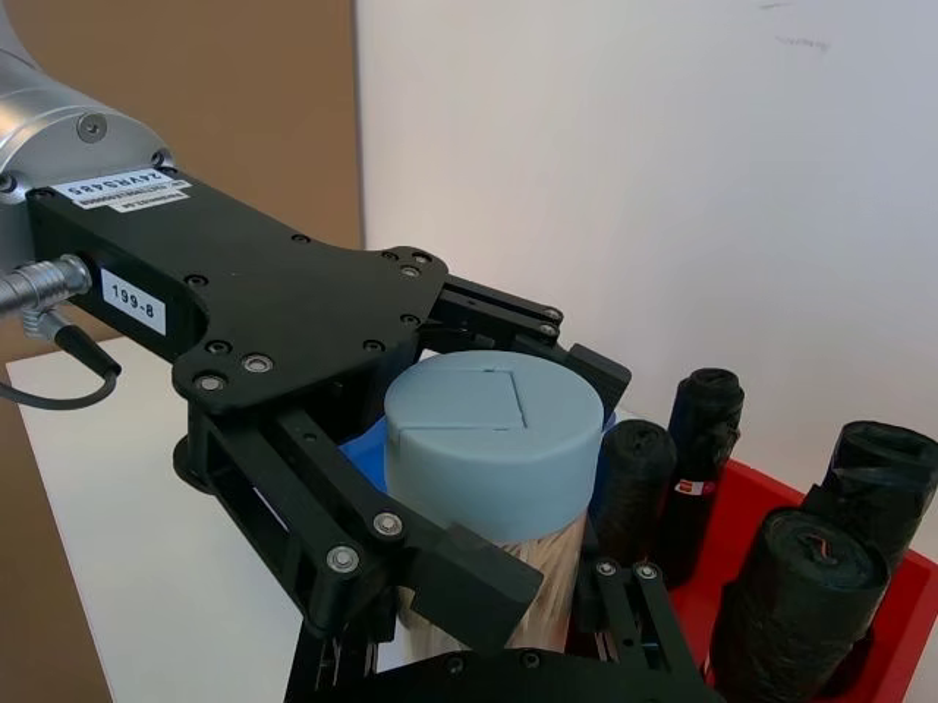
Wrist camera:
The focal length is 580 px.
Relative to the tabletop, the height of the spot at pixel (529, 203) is 0.158 m.
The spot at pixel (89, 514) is 0.000 m above the tabletop.
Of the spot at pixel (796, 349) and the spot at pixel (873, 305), the spot at pixel (873, 305) is higher.
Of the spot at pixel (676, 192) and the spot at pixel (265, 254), the spot at pixel (676, 192) is lower.
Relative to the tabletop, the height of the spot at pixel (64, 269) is 0.289 m.
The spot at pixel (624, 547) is 0.103 m above the tabletop.
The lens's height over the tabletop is 0.339 m.
